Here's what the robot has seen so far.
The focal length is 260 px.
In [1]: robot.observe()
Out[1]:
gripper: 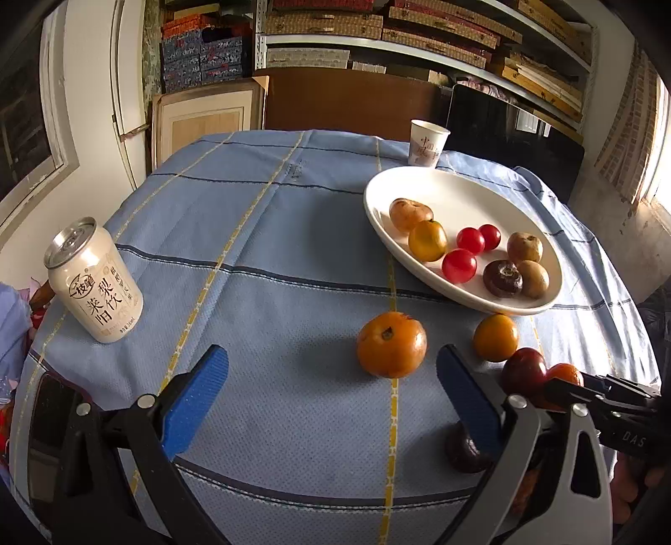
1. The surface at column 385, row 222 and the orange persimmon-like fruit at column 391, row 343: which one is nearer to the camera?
The orange persimmon-like fruit at column 391, row 343.
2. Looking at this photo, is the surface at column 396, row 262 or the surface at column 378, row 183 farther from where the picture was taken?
The surface at column 378, row 183.
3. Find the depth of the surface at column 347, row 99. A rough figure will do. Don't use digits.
Forty inches.
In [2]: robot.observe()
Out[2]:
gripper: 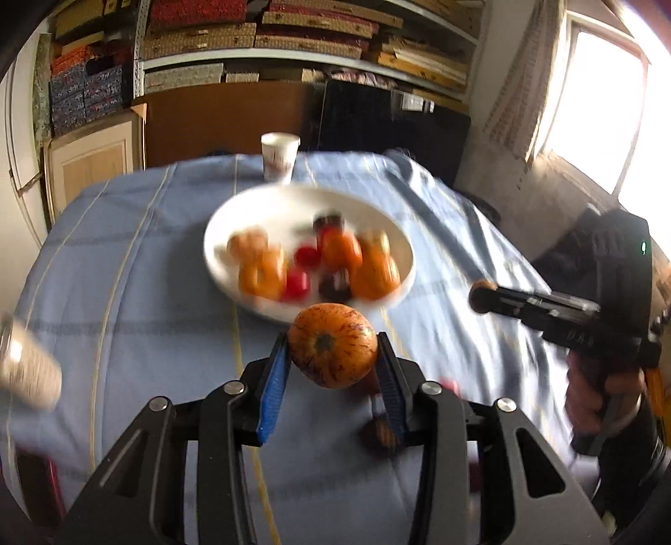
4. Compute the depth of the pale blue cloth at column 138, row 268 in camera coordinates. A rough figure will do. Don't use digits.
Ten inches.
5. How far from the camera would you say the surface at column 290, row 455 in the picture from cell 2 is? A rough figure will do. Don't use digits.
Six inches.
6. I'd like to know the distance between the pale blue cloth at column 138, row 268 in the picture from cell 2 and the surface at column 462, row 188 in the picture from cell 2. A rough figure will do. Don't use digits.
Seventy-three inches.
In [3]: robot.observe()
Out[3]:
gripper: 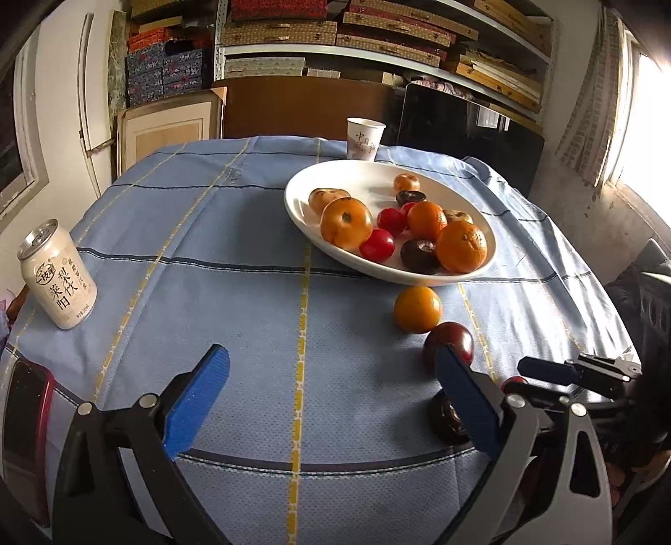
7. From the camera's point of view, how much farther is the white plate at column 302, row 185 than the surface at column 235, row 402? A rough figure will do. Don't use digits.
Six inches.
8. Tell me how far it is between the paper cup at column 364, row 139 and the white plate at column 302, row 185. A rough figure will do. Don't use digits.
Eight inches.
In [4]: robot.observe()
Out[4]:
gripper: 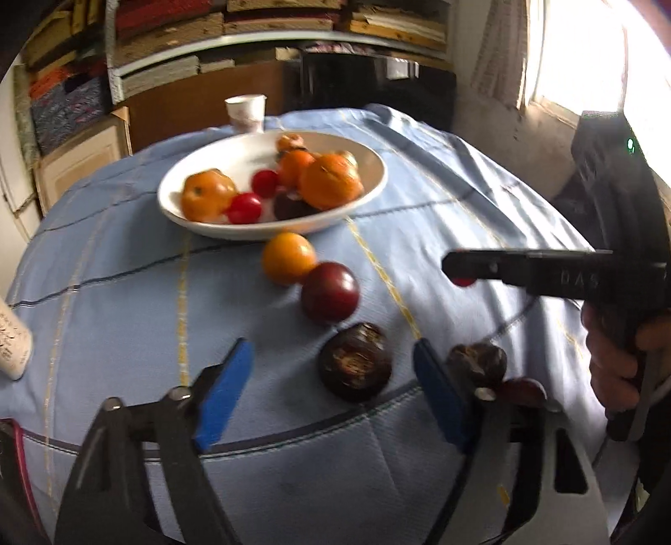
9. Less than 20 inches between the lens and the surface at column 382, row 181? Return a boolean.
True
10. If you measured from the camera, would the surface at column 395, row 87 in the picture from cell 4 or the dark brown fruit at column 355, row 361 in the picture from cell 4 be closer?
The dark brown fruit at column 355, row 361 in the picture from cell 4.
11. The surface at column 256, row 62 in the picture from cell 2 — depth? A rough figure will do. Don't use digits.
Thirty-six inches.
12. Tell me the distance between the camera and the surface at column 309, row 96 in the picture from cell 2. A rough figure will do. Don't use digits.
Forty-one inches.
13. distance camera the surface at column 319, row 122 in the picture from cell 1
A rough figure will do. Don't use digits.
Forty-three inches.
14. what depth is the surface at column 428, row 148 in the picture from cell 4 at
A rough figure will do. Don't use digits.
Seventeen inches.
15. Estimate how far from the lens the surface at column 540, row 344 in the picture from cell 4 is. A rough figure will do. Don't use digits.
Six inches.
